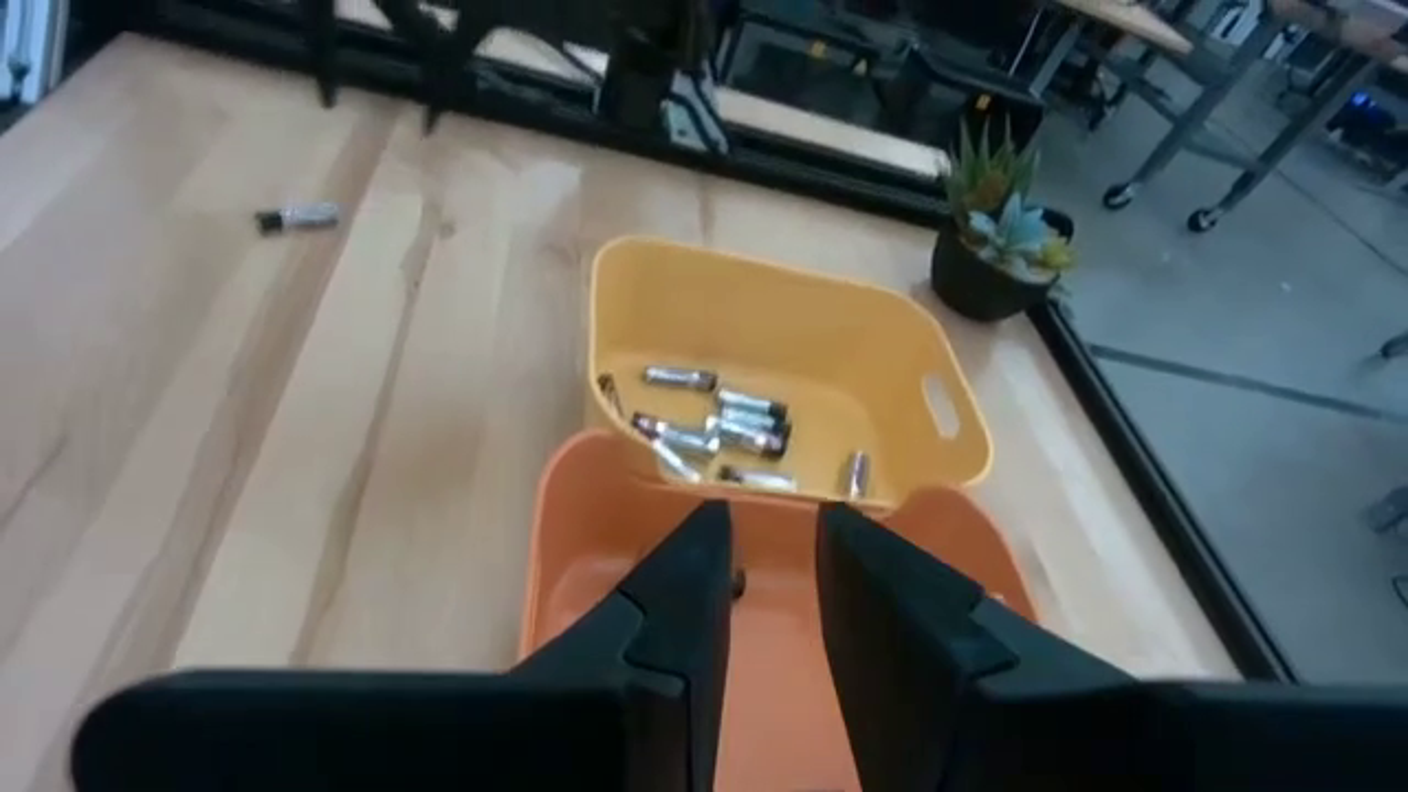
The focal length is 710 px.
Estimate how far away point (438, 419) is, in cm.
35.2
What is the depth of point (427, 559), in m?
0.301
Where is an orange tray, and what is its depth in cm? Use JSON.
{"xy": [819, 342], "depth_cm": 43.2}
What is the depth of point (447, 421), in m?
0.353
